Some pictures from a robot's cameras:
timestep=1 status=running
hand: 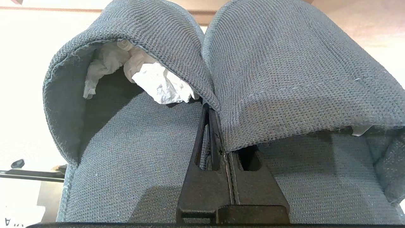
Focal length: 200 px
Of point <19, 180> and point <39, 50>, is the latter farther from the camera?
Yes.
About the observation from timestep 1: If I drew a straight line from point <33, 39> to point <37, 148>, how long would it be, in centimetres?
34.9 centimetres.
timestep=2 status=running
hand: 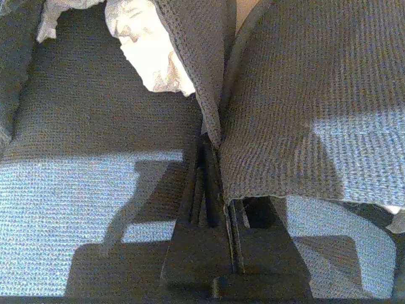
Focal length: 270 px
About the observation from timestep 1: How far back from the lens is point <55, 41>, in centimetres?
65.1 centimetres.
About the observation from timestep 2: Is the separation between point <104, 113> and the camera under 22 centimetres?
Yes.
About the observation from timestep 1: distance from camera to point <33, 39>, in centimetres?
65.3 centimetres.
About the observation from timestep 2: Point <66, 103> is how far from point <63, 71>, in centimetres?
1.8 centimetres.
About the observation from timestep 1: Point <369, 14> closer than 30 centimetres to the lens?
No.
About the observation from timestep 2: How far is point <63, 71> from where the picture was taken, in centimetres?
13.3 centimetres.
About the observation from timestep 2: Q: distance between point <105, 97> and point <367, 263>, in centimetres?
15.5 centimetres.
